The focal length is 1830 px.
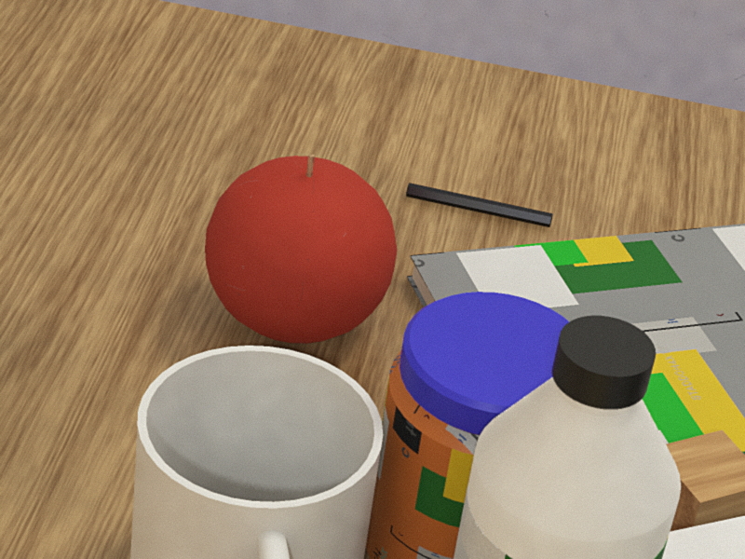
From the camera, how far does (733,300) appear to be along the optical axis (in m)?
0.854

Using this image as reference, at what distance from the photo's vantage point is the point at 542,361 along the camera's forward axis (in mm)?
652

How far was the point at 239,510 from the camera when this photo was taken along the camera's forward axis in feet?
2.006

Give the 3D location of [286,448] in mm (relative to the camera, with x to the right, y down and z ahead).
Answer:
(-33, 65, 703)

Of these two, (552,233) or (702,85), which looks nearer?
(552,233)

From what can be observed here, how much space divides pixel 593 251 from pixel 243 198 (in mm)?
188

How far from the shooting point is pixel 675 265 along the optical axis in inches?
34.32

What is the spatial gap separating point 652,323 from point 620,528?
0.277 metres

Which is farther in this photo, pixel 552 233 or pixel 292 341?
pixel 552 233

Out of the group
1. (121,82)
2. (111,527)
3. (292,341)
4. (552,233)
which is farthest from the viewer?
(121,82)

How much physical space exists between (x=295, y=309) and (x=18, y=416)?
0.403 feet

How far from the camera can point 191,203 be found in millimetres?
891

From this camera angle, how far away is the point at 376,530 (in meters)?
0.690

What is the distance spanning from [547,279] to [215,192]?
172 millimetres

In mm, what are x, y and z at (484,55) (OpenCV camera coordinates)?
(71, -143, 1166)

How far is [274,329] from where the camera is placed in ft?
2.567

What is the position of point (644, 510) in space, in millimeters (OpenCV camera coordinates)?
(85, 72, 569)

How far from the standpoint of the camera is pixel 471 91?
1010 mm

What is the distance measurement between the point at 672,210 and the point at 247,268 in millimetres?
267

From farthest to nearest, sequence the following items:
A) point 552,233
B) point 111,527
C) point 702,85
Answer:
point 702,85 > point 552,233 > point 111,527

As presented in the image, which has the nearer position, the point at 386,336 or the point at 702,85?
the point at 386,336

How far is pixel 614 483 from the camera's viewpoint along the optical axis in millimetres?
563

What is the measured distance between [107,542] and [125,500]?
2.4cm
